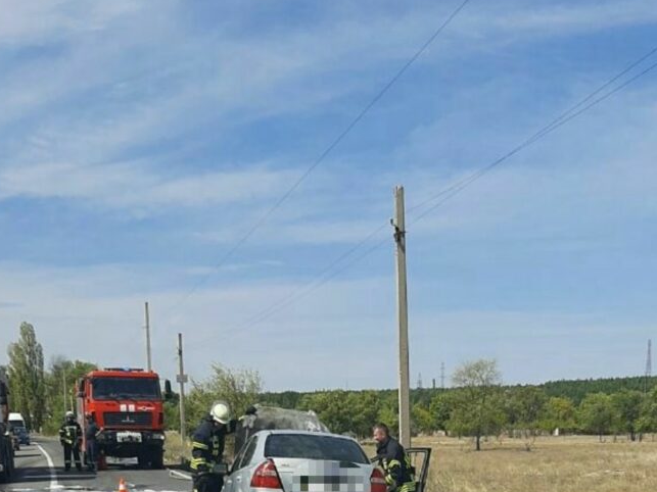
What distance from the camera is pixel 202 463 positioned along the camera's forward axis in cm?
1436

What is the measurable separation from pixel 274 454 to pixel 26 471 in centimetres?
2256

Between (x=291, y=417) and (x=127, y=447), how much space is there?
996 cm

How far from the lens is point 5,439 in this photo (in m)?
27.3

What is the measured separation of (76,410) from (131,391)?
5261mm

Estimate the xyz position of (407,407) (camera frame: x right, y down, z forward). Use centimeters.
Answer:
(161, 332, 2144)

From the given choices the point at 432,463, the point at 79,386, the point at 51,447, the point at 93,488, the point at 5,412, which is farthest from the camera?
the point at 51,447

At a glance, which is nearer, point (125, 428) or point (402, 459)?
point (402, 459)

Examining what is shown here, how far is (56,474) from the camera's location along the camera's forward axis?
3032 centimetres

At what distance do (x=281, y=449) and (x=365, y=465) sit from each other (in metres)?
0.99

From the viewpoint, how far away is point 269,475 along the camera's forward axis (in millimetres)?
11535

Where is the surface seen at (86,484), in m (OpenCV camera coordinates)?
(-5.85, 5.78, 25.76)

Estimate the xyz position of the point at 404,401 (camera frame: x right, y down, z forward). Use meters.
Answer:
(1.55, 3.19, 21.44)

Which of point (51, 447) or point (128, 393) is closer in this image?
point (128, 393)

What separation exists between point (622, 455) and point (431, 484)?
49758 mm

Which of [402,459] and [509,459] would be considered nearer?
[402,459]

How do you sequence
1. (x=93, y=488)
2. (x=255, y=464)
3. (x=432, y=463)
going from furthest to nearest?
(x=432, y=463), (x=93, y=488), (x=255, y=464)

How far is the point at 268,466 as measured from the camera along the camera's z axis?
38.0 feet

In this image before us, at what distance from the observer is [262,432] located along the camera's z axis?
12971 millimetres

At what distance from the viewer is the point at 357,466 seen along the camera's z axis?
462 inches

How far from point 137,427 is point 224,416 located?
55.8ft

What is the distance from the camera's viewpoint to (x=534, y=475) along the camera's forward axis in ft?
146

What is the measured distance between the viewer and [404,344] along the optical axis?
69.7ft
